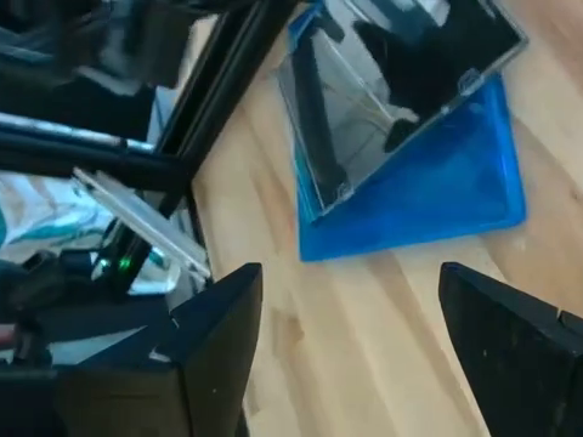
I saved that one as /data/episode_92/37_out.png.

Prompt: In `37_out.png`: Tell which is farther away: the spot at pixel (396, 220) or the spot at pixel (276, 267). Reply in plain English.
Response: The more distant is the spot at pixel (276, 267).

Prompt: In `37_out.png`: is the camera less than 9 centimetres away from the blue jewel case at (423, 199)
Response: no

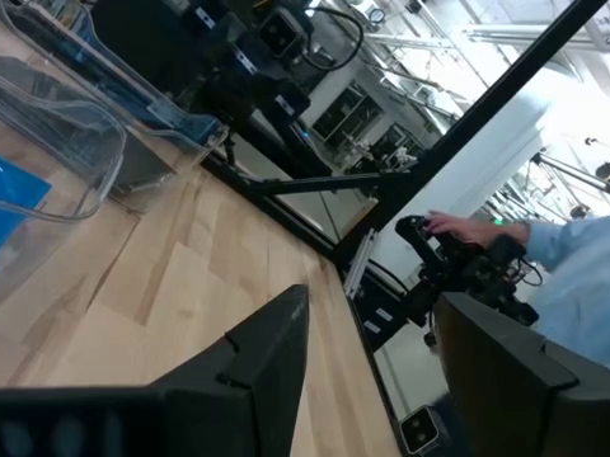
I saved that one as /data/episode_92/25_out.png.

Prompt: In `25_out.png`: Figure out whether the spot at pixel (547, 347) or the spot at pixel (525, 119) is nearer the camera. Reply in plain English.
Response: The spot at pixel (547, 347) is closer.

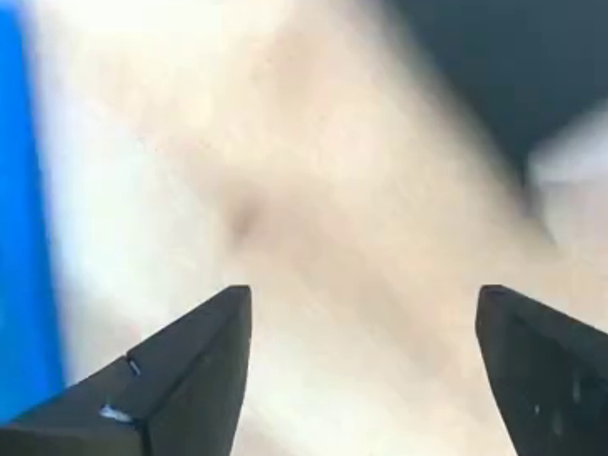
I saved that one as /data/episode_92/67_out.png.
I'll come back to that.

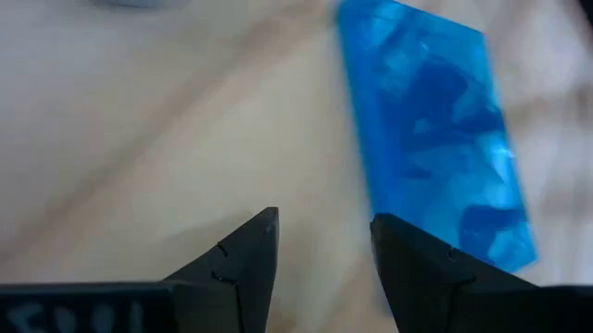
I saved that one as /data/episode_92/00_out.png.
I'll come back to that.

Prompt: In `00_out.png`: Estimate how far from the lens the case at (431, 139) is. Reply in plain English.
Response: 21.7 centimetres.

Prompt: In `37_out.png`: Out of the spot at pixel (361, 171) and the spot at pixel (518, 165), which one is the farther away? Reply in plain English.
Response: The spot at pixel (361, 171).

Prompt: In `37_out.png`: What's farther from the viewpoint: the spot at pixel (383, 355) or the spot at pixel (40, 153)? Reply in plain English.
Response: The spot at pixel (40, 153), by depth.

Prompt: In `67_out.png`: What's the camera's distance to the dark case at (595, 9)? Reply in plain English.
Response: 11.8 centimetres.

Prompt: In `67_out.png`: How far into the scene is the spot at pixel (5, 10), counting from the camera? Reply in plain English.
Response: It's about 15.1 centimetres away.

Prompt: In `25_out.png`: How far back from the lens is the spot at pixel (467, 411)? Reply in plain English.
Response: The camera is 8.4 centimetres from the spot at pixel (467, 411).

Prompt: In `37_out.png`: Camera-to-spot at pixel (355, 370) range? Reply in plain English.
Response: I'd estimate 21.6 centimetres.

